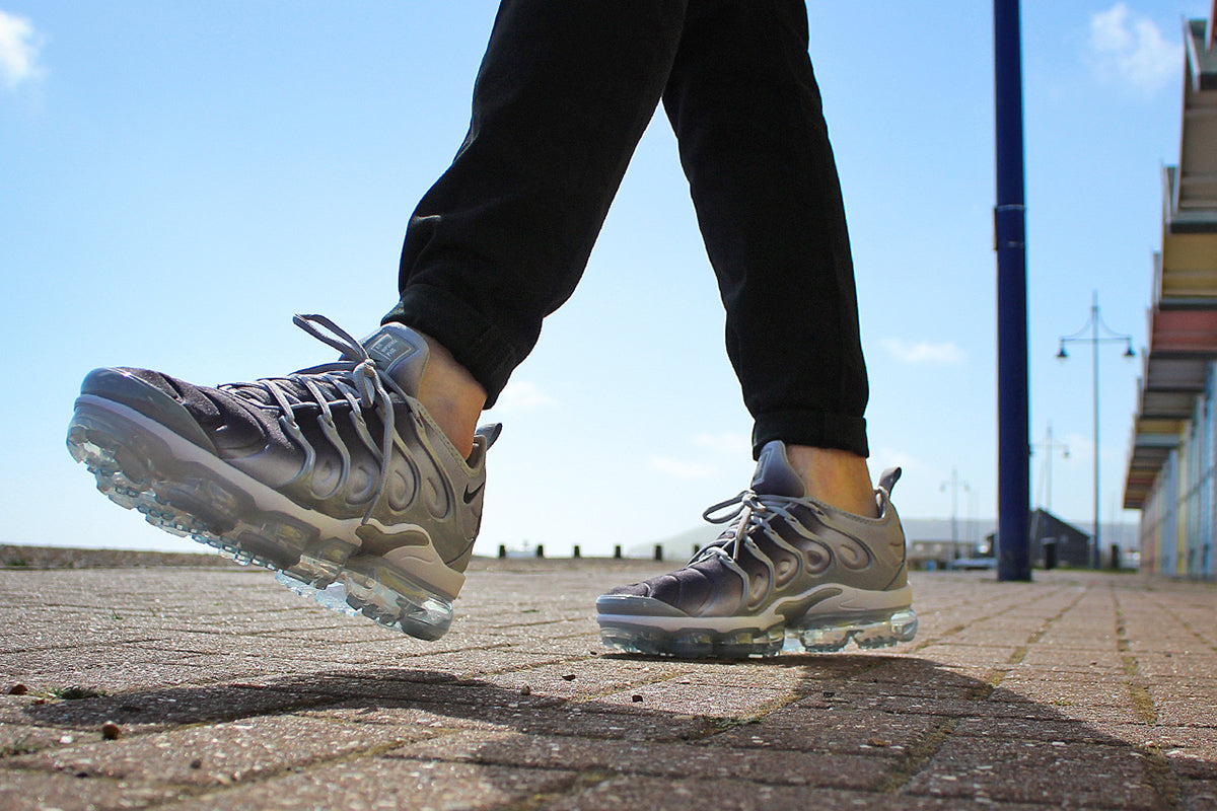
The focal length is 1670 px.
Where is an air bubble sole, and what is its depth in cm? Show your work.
Position in the image: (242, 520)
Edge pixels: (71, 426), (446, 630)
Size in the image = √((446 − 71)² + (630 − 426)²) = 427 px
True size ≈ 28.2 cm
Depth = focal length × true size / size in the image = 1670 × 28.2 / 427 = 110.3 cm
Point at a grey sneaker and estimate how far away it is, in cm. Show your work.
Position in the image: (300, 471)
Edge pixels: (78, 407), (480, 523)
Size in the image = √((480 − 78)² + (523 − 407)²) = 418 px
True size ≈ 28.6 cm
Depth = focal length × true size / size in the image = 1670 × 28.6 / 418 = 114.3 cm
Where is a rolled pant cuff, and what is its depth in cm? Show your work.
Position in the image: (458, 335)
Edge pixels: (403, 291), (510, 375)
Size in the image = √((510 − 403)² + (375 − 291)²) = 136 px
True size ≈ 9.8 cm
Depth = focal length × true size / size in the image = 1670 × 9.8 / 136 = 120.3 cm
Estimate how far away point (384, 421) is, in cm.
117.0
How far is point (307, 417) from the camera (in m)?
1.142
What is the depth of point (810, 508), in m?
1.507
